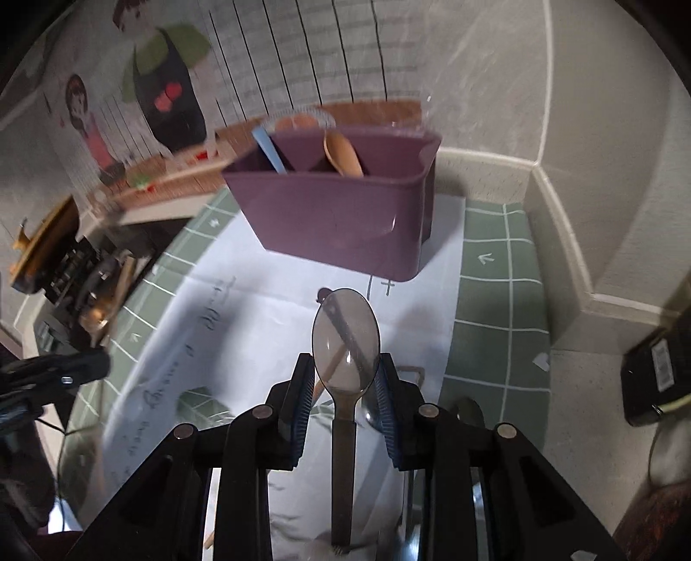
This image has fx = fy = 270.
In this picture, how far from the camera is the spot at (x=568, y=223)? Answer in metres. 0.166 metres
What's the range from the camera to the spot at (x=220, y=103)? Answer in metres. 0.284 metres
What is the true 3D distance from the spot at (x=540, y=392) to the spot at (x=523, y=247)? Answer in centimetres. 14.0 centimetres
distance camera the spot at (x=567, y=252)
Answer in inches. 6.1 inches
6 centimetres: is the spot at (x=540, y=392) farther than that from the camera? yep
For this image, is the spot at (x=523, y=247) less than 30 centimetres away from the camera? yep
